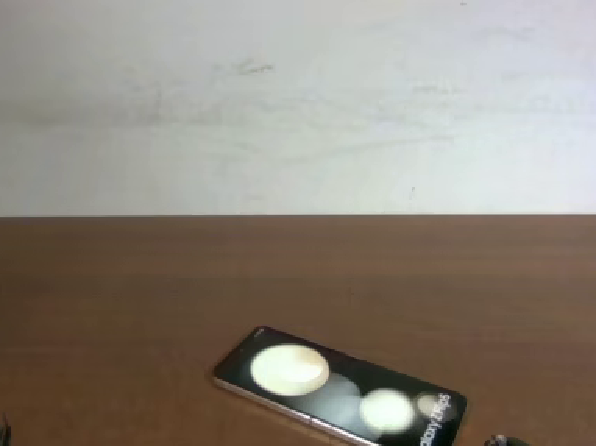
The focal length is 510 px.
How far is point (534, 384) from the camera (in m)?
0.35
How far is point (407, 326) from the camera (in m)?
0.42
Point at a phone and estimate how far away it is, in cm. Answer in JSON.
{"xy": [384, 410], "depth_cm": 33.8}
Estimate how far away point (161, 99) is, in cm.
56.9
